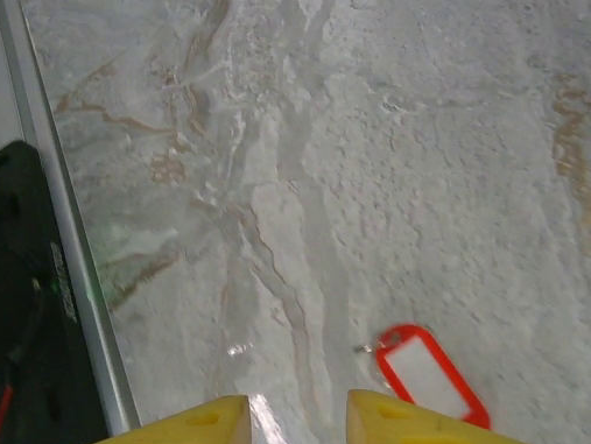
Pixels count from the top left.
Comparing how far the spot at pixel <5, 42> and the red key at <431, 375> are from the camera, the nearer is the red key at <431, 375>.
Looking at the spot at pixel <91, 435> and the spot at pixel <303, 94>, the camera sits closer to the spot at pixel <91, 435>.
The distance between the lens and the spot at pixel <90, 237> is 230mm.
